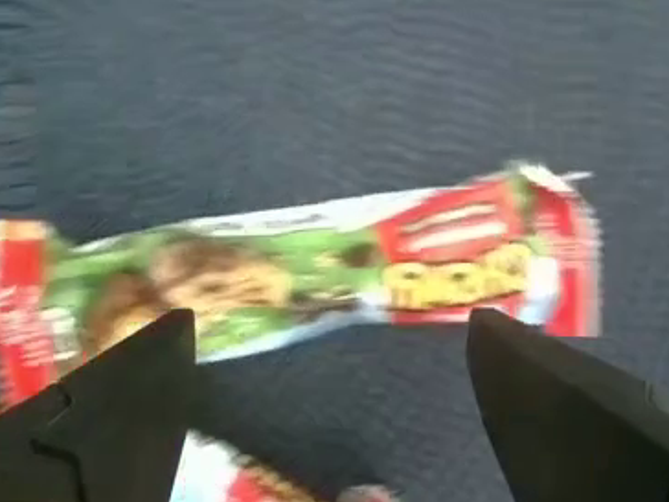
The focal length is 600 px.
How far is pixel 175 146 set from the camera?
0.451 ft

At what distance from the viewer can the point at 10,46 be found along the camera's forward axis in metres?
0.129

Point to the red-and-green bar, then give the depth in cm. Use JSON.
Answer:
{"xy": [293, 280], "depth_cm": 12.7}

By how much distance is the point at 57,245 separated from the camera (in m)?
0.124

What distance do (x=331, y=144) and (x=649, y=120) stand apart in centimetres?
8.0

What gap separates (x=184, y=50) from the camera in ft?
0.444

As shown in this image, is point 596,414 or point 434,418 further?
point 434,418

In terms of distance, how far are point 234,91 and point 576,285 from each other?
8.9 centimetres

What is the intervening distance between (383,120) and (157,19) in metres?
0.058

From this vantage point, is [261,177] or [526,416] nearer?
[526,416]

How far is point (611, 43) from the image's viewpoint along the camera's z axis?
0.496 feet

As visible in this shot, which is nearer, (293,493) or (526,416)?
(526,416)

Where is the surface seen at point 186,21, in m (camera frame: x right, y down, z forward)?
(-0.035, -0.054, 0.135)

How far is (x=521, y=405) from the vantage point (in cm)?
9.1

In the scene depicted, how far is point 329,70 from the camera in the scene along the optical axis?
14.1 cm

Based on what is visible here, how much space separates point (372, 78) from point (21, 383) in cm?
10.4

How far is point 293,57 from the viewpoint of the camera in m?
0.139

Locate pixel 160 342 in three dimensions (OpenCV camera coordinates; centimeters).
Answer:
(-2.6, 1.4, 8.7)
